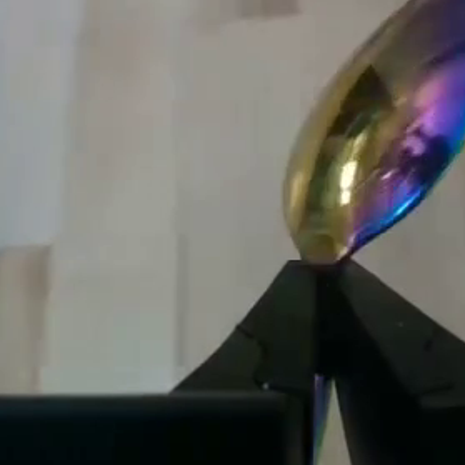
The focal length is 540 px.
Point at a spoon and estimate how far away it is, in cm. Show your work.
Position in the image: (385, 129)
Endpoints: (330, 84), (445, 169)
Apparent span = √((445 - 330)² + (169 - 84)²) = 143 px
Real span ≈ 3.2 cm
Depth = focal length × real span / apparent span = 540 × 3.2 / 143 = 12.1 cm
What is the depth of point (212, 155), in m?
0.18
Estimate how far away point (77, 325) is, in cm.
17.2
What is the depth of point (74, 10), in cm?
21.7
